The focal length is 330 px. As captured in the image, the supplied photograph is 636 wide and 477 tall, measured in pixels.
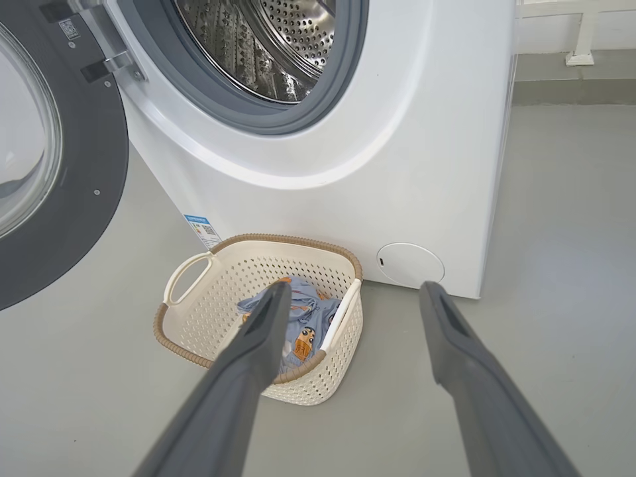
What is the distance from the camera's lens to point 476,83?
0.894 feet

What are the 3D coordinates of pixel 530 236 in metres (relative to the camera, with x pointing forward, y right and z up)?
(0.543, 0.374, 0.002)

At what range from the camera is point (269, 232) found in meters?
0.569

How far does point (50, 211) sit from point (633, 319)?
0.788 metres

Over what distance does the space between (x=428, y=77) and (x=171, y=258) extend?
2.283 feet

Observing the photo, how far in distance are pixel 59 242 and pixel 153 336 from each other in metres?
0.247

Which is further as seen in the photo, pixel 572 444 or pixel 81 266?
pixel 81 266

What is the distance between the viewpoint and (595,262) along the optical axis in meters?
0.473

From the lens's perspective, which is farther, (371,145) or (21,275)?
(21,275)

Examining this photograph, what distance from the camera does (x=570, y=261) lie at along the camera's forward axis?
19.20 inches

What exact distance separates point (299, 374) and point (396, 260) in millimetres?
222

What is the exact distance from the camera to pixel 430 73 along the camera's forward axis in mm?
285

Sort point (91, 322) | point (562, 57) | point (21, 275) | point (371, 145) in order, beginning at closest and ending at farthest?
point (371, 145) < point (21, 275) < point (91, 322) < point (562, 57)

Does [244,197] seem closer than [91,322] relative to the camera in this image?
Yes

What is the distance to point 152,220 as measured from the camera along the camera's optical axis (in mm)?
949

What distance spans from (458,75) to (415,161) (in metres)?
0.097

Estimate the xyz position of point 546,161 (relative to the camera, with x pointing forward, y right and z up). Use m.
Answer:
(0.671, 0.500, 0.167)

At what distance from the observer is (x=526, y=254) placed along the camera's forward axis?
0.521 metres

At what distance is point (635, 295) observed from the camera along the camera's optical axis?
1.374 feet

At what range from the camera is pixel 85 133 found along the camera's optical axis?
433mm

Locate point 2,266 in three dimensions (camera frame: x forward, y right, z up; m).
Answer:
(0.446, -0.412, -0.037)

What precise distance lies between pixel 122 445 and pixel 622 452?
25.20 inches

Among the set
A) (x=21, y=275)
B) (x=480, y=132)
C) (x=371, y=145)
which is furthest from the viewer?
(x=21, y=275)
